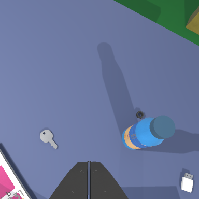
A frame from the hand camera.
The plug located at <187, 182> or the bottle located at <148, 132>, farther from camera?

The plug

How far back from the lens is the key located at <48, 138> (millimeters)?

342 mm

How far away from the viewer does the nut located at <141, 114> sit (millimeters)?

386 mm

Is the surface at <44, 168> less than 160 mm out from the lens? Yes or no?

No

